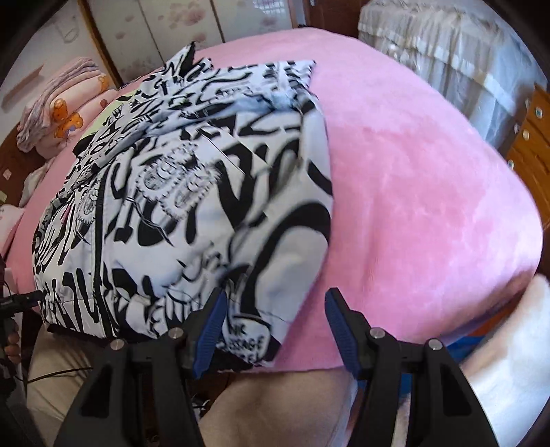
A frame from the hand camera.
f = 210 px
Seen from the camera, pixel 157,326 lies at a depth of 13.3 cm.
Along the camera's viewing axis, pixel 172,178 is 18.7 cm out.
The depth of pixel 438,245 is 12.5 cm.
The distance between the lens and pixel 382,197 is 14.9 cm.
The range offset of pixel 119,121 beyond pixel 359,231 is 21.7 cm.
The scene depth at pixel 408,155 is 16.2 cm.
From pixel 157,326 to pixel 408,155 it is 26.6 cm.
